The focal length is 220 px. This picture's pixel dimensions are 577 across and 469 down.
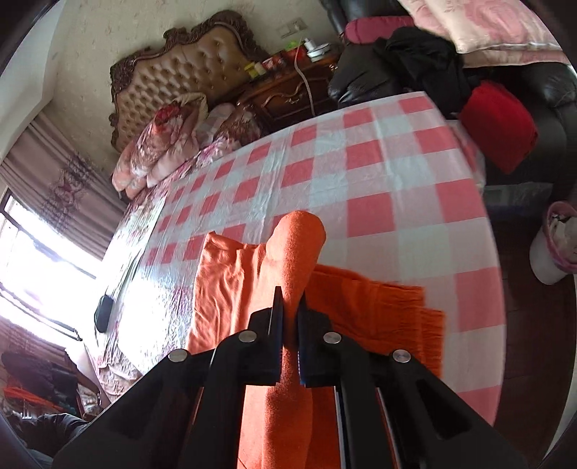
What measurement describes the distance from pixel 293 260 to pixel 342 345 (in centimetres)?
6.4

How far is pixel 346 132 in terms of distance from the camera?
348 mm

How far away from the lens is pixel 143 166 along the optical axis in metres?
1.230

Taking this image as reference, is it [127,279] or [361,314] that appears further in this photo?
[127,279]

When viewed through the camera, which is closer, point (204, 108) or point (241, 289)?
point (241, 289)

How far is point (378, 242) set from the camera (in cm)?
22.7

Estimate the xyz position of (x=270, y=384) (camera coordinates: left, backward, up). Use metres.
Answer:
(0.007, -0.065, -0.050)

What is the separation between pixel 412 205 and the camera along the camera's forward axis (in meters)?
0.224

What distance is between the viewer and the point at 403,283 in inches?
7.58

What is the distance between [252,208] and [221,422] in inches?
13.85

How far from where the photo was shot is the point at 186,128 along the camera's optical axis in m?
1.169

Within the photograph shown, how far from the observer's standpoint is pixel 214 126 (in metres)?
1.253

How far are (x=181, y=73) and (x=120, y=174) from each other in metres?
1.035

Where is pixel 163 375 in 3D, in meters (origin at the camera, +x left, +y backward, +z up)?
(0.042, -0.055, -0.045)

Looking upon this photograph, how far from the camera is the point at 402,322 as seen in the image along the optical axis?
145 millimetres

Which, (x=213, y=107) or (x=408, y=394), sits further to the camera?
(x=213, y=107)

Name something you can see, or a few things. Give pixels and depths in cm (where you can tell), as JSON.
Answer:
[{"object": "small bin", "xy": [552, 248]}, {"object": "orange pants", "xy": [224, 281], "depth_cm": 26.8}, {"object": "tufted headboard", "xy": [188, 79], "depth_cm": 118.8}, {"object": "tablecloth", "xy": [361, 173], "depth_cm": 28.6}, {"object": "red cushion", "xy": [498, 126]}]

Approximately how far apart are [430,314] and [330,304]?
0.084m
